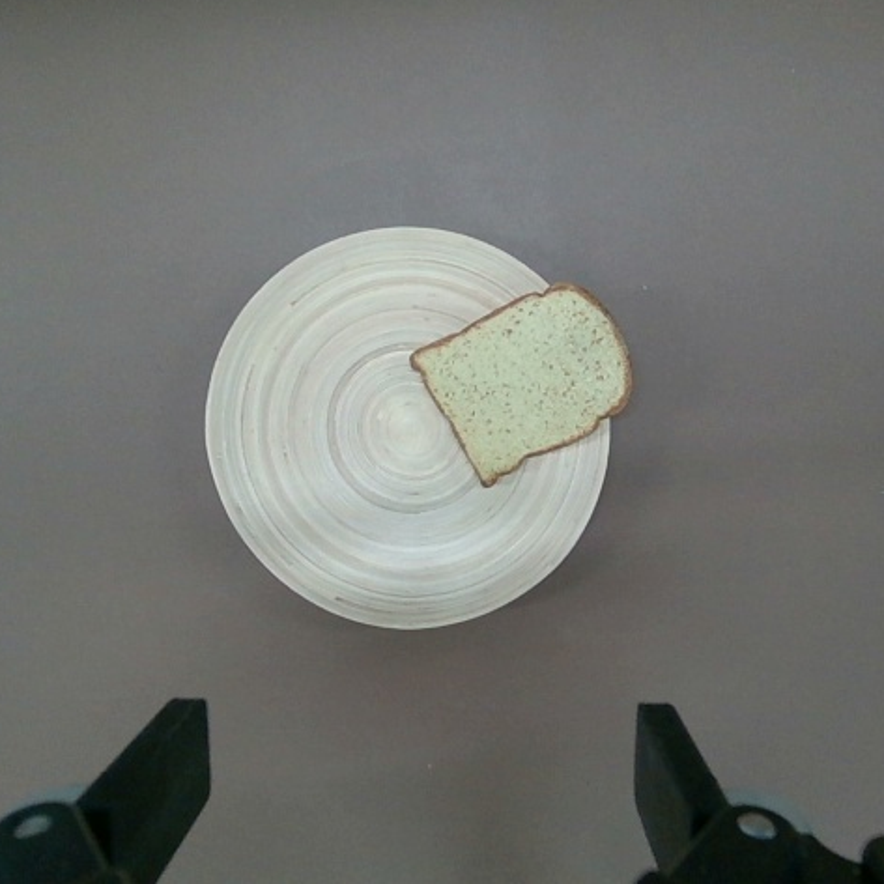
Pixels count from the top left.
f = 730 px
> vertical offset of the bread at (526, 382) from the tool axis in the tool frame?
Up: 7.5 cm.
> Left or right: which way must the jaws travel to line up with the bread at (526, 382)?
Right.
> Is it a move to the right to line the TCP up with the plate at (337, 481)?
Nope.
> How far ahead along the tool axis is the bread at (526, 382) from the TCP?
Roughly 36.6 cm.
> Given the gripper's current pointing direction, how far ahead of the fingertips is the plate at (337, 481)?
Roughly 40.4 cm.
